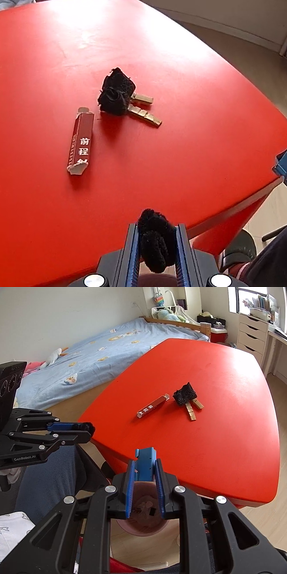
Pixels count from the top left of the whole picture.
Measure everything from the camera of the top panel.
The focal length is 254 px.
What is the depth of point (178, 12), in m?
1.772
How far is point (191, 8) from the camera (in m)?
1.734
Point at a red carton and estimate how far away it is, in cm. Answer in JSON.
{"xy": [81, 147], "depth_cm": 25.5}
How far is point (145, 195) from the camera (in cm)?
25.2
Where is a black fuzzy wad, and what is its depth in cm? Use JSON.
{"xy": [152, 244], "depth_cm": 11.0}
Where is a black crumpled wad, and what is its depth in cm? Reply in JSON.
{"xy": [115, 91], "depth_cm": 29.0}
